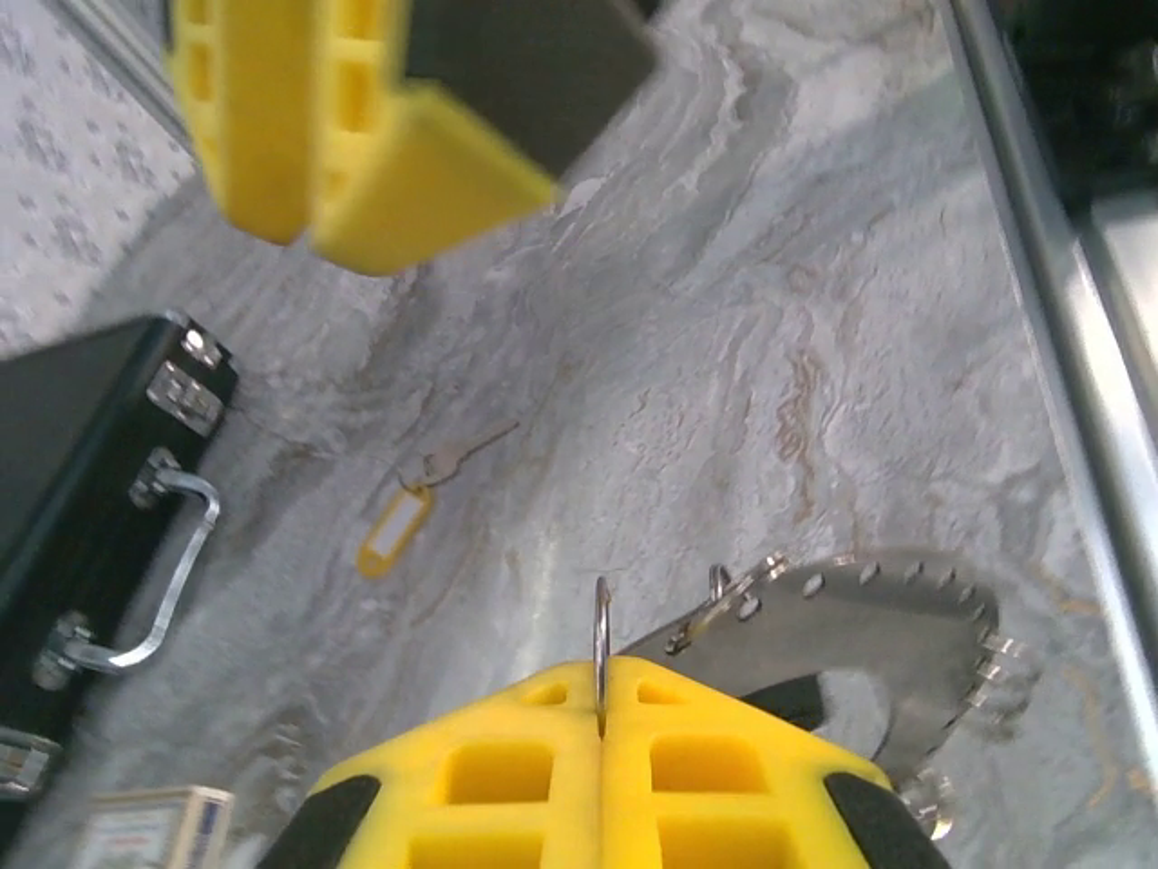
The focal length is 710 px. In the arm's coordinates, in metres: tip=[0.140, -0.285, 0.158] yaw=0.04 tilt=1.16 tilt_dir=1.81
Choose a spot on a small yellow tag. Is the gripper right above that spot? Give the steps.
Small yellow tag: at (393, 533)
Spot straight below the gripper: (818, 855)
Offset right in the picture ≈ -0.164 m
Offset up in the picture ≈ 0.137 m
Picture right, in the arm's axes = (cos(yaw), sin(yaw)) = (cos(0.04), sin(0.04)) = (0.999, 0.040)
Picture up, in the arm's axes = (-sin(yaw), cos(yaw)) = (-0.040, 0.999)
Move = offset right · picture right + offset up · picture up = -0.164 · (0.999, 0.040) + 0.137 · (-0.040, 0.999) = (-0.169, 0.130) m
Target = tip + move = (0.140, -0.285) + (-0.169, 0.130) = (-0.029, -0.155) m
Length of the move = √((-0.169)² + 0.130²) = 0.213 m
Lined up (within 0.02 m)? 0.213 ≥ 0.02, so no
